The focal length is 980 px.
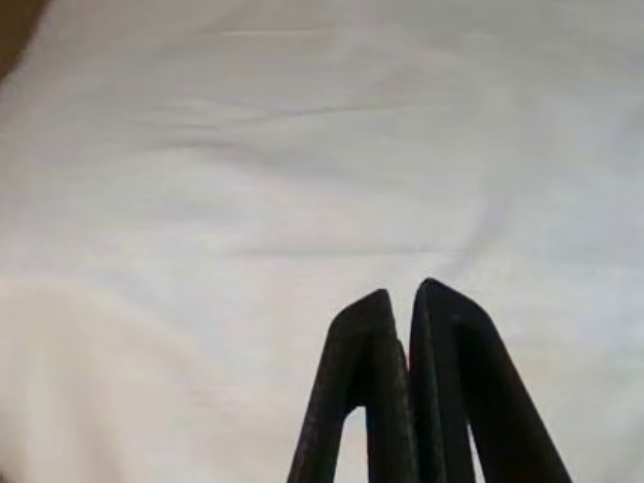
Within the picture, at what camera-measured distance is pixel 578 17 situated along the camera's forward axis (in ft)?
1.746

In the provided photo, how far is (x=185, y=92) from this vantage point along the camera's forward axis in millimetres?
497

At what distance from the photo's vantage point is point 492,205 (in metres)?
0.432

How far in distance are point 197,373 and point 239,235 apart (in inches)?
2.60

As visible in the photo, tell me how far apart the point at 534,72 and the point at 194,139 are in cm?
16.7

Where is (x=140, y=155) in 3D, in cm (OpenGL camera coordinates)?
(-8.4, 3.9, -46.4)

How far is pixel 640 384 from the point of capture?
1.370 ft

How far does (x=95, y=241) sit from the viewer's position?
443 mm

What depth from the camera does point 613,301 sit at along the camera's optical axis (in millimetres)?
410

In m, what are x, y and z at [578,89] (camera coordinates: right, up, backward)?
(0.122, 0.070, -0.473)

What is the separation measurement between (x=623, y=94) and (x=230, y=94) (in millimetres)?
188

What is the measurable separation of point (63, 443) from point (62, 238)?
0.358 feet

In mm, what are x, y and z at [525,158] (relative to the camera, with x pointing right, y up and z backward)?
(92, 36, -444)

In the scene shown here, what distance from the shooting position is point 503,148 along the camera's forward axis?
0.448 metres

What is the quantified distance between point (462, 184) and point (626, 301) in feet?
0.287

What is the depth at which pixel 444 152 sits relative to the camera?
0.449m

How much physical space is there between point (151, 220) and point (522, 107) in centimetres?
17.9

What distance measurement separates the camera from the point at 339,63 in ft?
1.643
